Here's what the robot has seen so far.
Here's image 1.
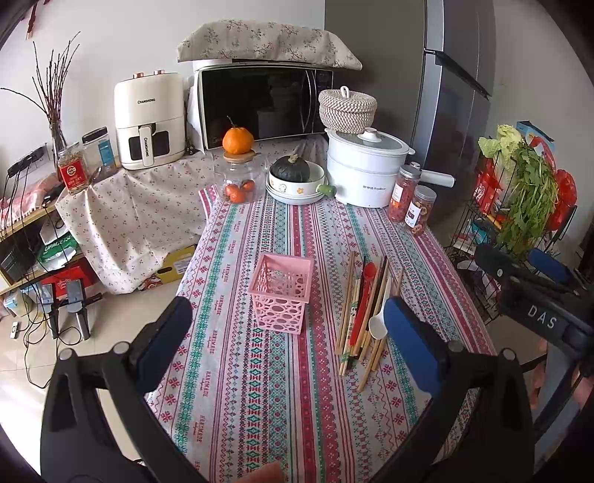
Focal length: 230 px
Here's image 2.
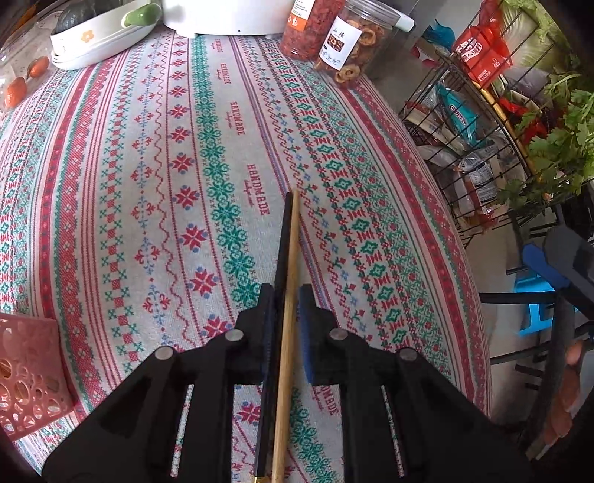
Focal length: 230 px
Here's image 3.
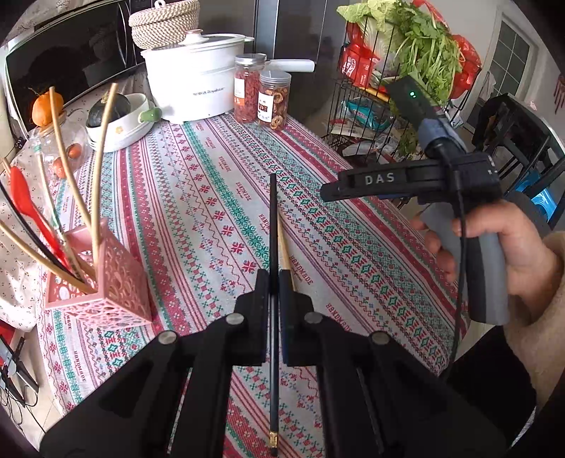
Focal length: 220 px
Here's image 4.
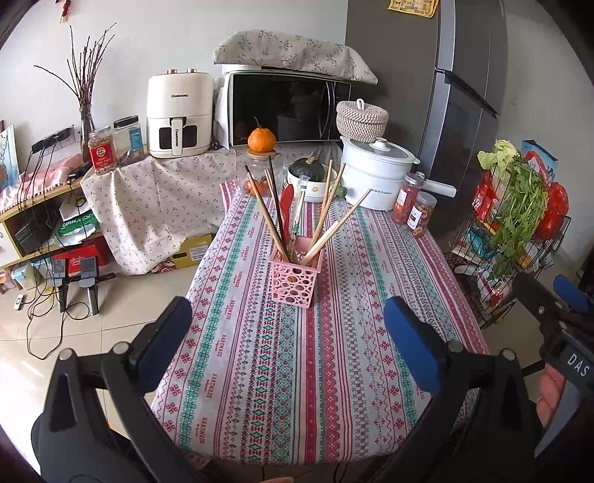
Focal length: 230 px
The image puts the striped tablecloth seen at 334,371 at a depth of 0.289 m.
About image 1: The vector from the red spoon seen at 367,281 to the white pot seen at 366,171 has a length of 0.277 m.
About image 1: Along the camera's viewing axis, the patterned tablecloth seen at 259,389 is 0.258 m out.
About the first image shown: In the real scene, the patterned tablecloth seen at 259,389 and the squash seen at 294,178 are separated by 0.472 m, point to point.
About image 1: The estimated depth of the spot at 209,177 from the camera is 0.706 m.
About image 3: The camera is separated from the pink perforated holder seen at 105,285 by 0.120 m.
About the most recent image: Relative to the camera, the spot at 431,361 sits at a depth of 0.060 m.
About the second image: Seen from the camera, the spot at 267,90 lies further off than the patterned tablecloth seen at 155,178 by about 0.054 m.
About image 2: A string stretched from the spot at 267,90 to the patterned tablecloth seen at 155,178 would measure 0.135 m.
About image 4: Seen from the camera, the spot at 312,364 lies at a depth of 0.300 m.
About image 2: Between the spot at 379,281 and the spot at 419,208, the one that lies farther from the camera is the spot at 419,208.
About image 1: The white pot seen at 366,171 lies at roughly 0.527 m from the camera.
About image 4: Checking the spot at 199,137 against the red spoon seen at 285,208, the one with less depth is the red spoon seen at 285,208.
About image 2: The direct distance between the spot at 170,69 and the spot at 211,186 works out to 0.160 m.
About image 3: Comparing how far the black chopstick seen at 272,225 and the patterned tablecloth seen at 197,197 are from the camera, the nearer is the black chopstick.
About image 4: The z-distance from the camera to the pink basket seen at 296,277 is 0.345 m.
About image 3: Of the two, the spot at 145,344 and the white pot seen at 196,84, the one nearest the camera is the spot at 145,344.
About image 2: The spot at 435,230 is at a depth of 0.182 m.
